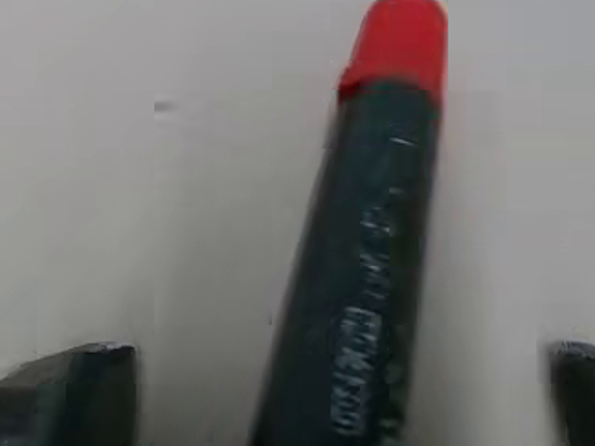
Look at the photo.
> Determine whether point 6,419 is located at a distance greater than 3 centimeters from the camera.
yes
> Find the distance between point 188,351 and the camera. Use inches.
about 4.1 inches
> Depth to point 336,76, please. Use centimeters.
about 14.1 centimeters
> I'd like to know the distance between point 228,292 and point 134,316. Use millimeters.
about 15 millimeters
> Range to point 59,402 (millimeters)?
about 71 millimeters
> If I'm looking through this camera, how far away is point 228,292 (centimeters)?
about 11.2 centimeters
